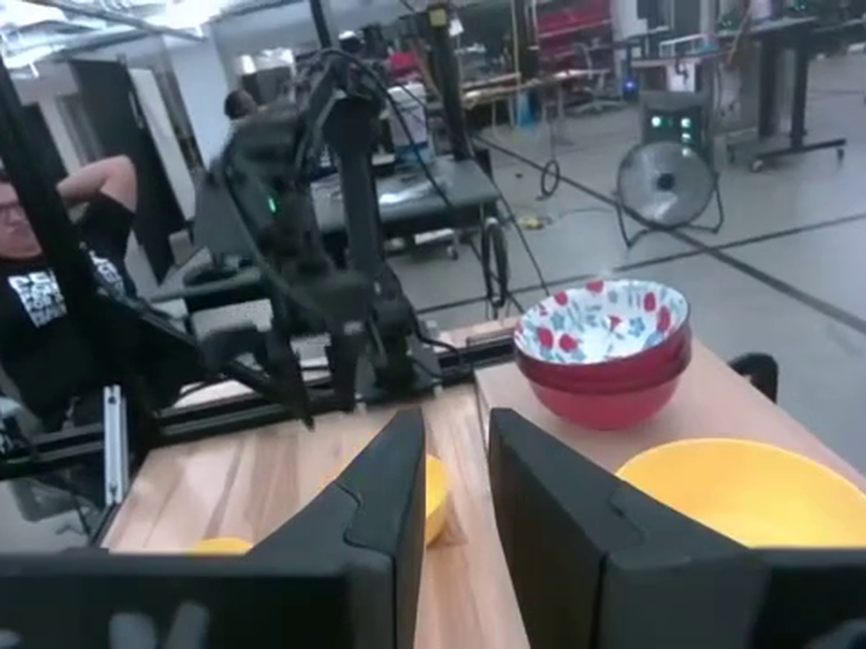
- How far left/right must the TCP travel to sit in line with the yellow bowl seen at (744, 485)? No need to be exact.
- Roughly 18 cm right.
- Guess how far the yellow bowl seen at (744, 485) is from the lens. No need to be exact.
- I'd say 32 cm.
- wrist camera vertical offset from the gripper axis to the yellow bowl seen at (744, 485)
No need to be exact.
- It's 14 cm down.
